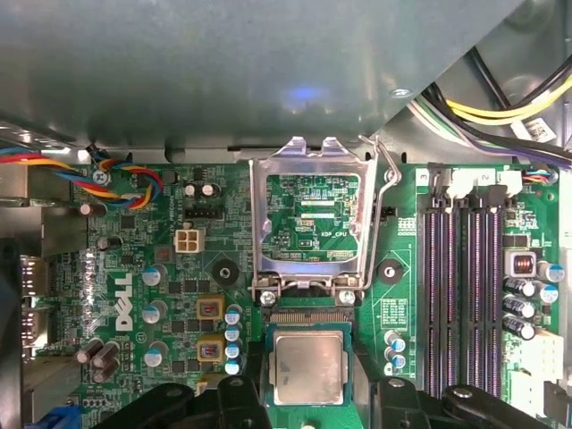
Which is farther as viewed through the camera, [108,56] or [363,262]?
[363,262]

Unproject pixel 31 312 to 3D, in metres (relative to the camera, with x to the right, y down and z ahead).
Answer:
(-0.112, 0.041, 0.154)

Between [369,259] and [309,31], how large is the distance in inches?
4.37

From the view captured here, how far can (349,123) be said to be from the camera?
124 millimetres

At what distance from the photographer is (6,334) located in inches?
4.21

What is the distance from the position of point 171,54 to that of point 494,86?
15.9 centimetres

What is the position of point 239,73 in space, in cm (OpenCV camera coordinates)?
(-1.1, -3.3, 8.0)

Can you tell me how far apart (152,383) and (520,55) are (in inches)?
9.28

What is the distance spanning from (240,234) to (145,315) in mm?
54

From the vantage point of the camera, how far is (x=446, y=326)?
6.18 inches

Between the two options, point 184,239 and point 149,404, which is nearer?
point 149,404

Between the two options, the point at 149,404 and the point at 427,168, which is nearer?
the point at 149,404

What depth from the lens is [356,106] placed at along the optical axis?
10.4 centimetres

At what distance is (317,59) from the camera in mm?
73

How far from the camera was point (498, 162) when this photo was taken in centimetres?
17.0

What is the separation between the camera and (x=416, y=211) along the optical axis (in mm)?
161

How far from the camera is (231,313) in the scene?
152 millimetres

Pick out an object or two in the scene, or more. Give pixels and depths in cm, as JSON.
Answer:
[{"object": "thin retaining lever", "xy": [392, 167], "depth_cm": 13.5}, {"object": "green motherboard", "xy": [170, 268], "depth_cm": 15.9}]
